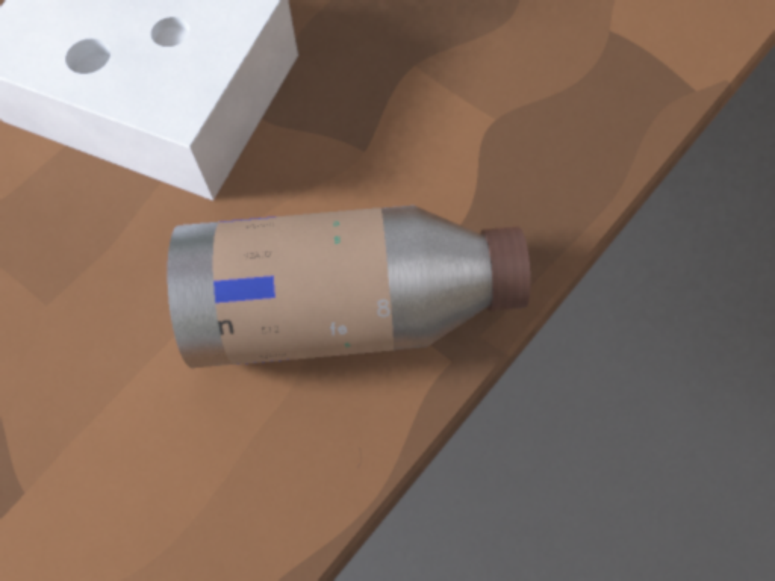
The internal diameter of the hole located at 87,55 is 1.8 cm.
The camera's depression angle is 67 deg.
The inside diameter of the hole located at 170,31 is 1.6 cm.
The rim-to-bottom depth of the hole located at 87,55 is 0.9 cm.
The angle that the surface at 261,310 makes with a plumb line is 51 deg.
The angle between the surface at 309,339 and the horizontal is 70 deg.
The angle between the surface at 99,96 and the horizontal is 0 deg.
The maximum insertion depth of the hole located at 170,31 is 0.5 cm.
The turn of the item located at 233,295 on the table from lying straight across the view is 5 deg.
